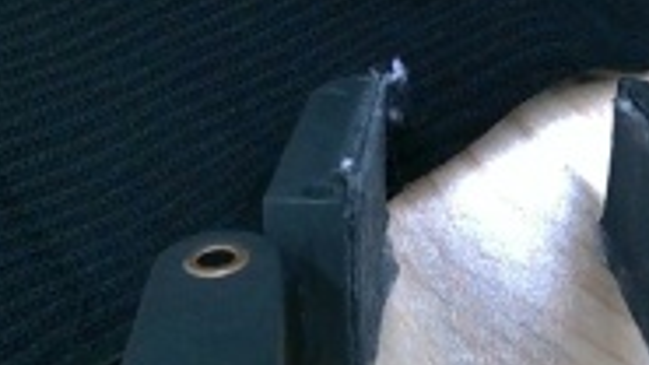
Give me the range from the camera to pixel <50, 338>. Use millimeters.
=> Maybe 94 mm.
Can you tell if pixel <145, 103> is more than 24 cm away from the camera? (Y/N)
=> N
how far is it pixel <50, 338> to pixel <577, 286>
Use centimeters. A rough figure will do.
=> 7 cm
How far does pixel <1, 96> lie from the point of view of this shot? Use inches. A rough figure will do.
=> I'd say 4 in.
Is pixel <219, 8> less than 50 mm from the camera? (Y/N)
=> N
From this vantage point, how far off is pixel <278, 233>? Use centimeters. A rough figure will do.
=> 7 cm, roughly.
